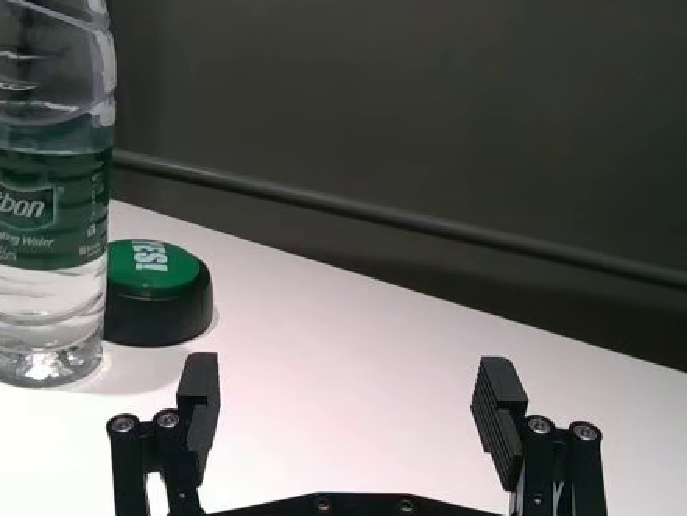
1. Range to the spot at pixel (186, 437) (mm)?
about 141 millimetres
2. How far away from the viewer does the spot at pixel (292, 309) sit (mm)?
about 437 millimetres
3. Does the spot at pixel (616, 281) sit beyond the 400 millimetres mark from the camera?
yes
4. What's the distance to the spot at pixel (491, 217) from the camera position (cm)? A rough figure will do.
about 89 centimetres
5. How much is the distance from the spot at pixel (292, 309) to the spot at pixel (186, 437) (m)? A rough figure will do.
about 0.30 metres
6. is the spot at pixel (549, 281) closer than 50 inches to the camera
yes
